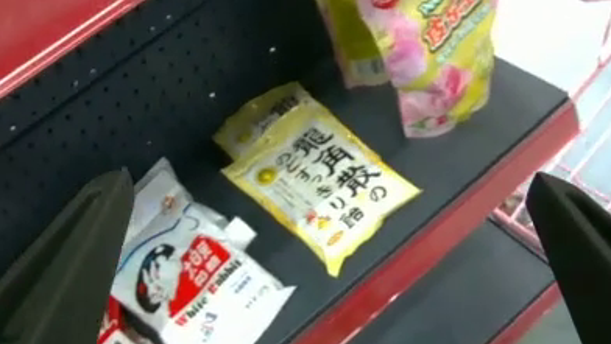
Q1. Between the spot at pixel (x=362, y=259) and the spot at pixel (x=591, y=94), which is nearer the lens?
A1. The spot at pixel (x=362, y=259)

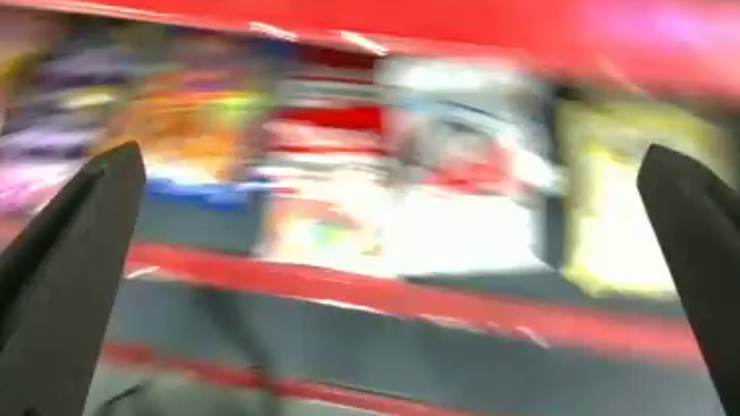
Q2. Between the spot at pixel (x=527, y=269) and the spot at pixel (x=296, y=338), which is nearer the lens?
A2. The spot at pixel (x=527, y=269)

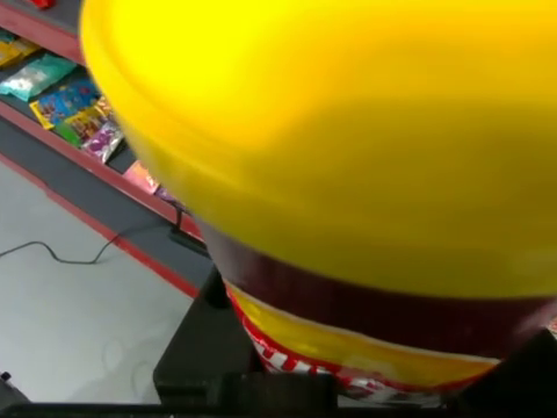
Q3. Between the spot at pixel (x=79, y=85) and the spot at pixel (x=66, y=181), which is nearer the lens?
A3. The spot at pixel (x=79, y=85)

